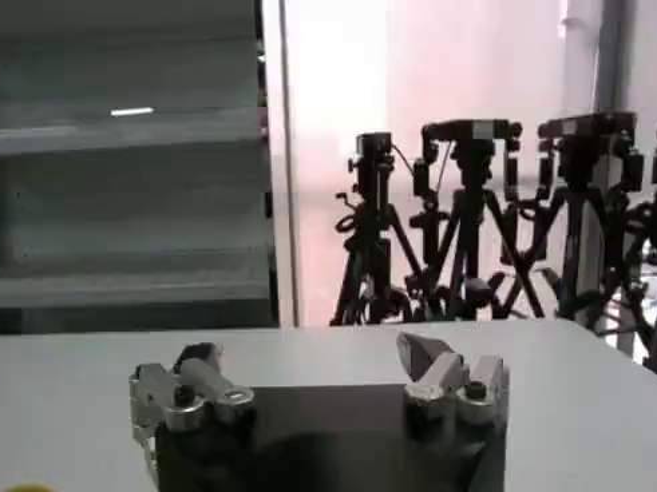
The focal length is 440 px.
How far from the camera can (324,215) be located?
143.8cm

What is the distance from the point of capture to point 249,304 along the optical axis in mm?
1376

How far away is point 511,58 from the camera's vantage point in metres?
1.510

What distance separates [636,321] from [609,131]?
18.94 inches

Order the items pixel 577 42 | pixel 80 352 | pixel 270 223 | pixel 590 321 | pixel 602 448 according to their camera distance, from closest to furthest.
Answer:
pixel 602 448, pixel 80 352, pixel 270 223, pixel 590 321, pixel 577 42

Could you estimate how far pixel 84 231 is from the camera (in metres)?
1.359

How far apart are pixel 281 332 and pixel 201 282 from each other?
53.3cm

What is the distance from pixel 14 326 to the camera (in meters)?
1.364

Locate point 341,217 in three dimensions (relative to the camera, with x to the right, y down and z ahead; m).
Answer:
(0.041, -0.092, 1.445)

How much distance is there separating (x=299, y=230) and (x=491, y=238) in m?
0.581

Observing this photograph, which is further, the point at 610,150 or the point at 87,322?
the point at 87,322

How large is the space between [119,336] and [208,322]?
831 millimetres

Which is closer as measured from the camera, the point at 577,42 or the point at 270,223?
the point at 270,223

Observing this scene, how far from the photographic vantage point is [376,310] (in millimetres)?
1067

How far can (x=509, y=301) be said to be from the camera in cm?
129.0

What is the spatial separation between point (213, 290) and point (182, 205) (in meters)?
0.442

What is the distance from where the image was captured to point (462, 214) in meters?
1.168

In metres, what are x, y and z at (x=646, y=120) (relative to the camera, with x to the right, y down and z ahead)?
(1.066, -0.419, 1.539)

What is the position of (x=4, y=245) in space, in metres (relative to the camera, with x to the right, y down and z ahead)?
(-1.033, -0.002, 1.347)

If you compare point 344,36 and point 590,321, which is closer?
point 590,321

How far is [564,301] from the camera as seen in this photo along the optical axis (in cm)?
116.5

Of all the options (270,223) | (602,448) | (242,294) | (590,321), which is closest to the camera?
(602,448)

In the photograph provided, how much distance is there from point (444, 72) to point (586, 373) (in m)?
1.273
